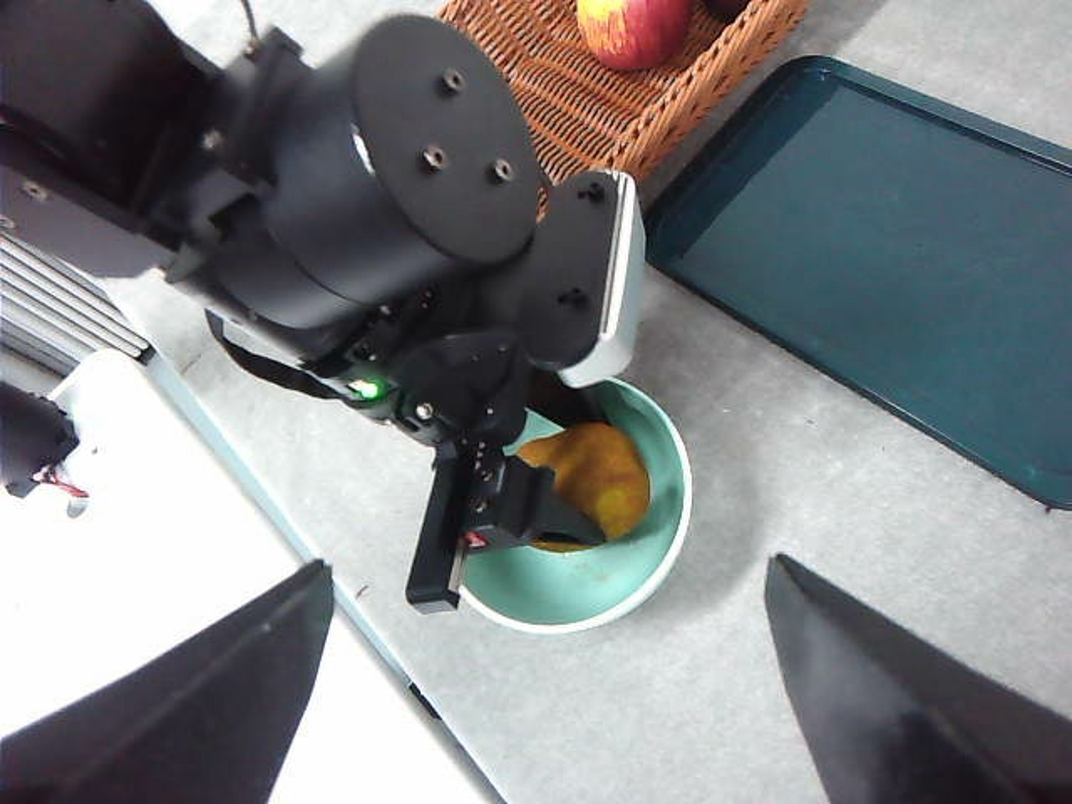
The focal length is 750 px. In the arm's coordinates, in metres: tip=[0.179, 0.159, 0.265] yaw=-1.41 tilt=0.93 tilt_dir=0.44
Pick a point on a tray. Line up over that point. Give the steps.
Tray: pixel (871, 252)
Where the gripper would land: (741, 731)
Offset right in the picture ~ 0.093 m
Offset up in the picture ~ 0.225 m
Picture right, in the arm's axes = (cos(yaw), sin(yaw)) = (cos(-1.41), sin(-1.41)) = (0.160, -0.987)
Picture up, in the arm's axes = (-sin(yaw), cos(yaw)) = (0.987, 0.160)
Move = offset right * picture right + offset up * picture up = 0.093 * (0.160, -0.987) + 0.225 * (0.987, 0.160) = (0.237, -0.056) m
Target = tip + move = (0.179, 0.159) + (0.237, -0.056) = (0.416, 0.103) m
Length of the move = sqrt(0.237**2 + (-0.056)**2) = 0.244 m
Lined up already (within 0.02 m)? 0.244 >= 0.02, so no
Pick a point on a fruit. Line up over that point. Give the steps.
Fruit: pixel (588, 474)
Where the gripper would land: (741, 731)
Offset right in the picture ~ -0.044 m
Offset up in the picture ~ 0.093 m
Picture right, in the arm's axes = (cos(yaw), sin(yaw)) = (cos(-1.41), sin(-1.41)) = (0.160, -0.987)
Picture up, in the arm's axes = (-sin(yaw), cos(yaw)) = (0.987, 0.160)
Move = offset right * picture right + offset up * picture up = -0.044 * (0.160, -0.987) + 0.093 * (0.987, 0.160) = (0.085, 0.058) m
Target = tip + move = (0.179, 0.159) + (0.085, 0.058) = (0.264, 0.217) m
Length of the move = sqrt(0.085**2 + 0.058**2) = 0.103 m
Lined up already (within 0.02 m)? 0.103 >= 0.02, so no
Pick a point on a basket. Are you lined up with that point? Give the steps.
Basket: pixel (622, 92)
Where the gripper would land: (741, 731)
Offset right in the picture ~ -0.030 m
Offset up in the picture ~ 0.374 m
Picture right, in the arm's axes = (cos(yaw), sin(yaw)) = (cos(-1.41), sin(-1.41)) = (0.160, -0.987)
Picture up, in the arm's axes = (-sin(yaw), cos(yaw)) = (0.987, 0.160)
Move = offset right * picture right + offset up * picture up = -0.030 * (0.160, -0.987) + 0.374 * (0.987, 0.160) = (0.364, 0.089) m
Target = tip + move = (0.179, 0.159) + (0.364, 0.089) = (0.543, 0.248) m
Length of the move = sqrt(0.364**2 + 0.089**2) = 0.375 m
Lined up (within 0.02 m)? 0.375 >= 0.02, so no
